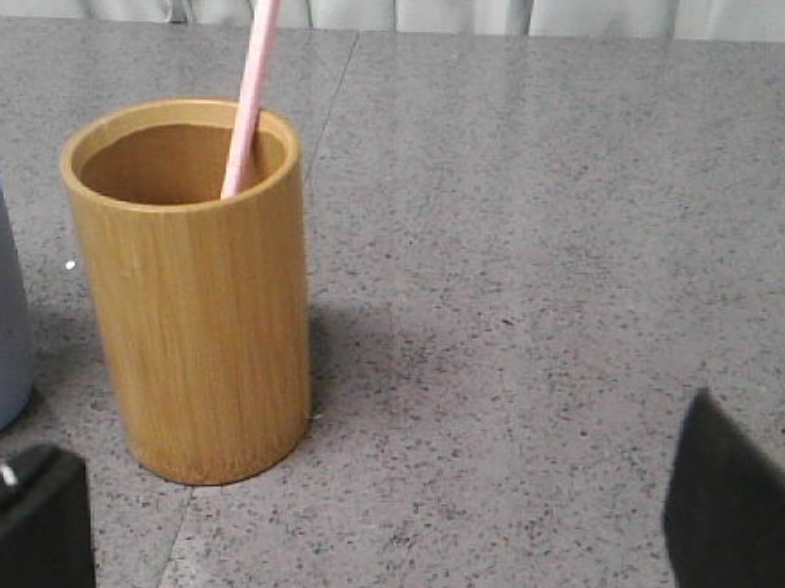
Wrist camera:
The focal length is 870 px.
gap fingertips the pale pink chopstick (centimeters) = 22
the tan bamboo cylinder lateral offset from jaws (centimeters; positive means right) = -6
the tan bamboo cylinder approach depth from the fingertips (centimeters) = 17
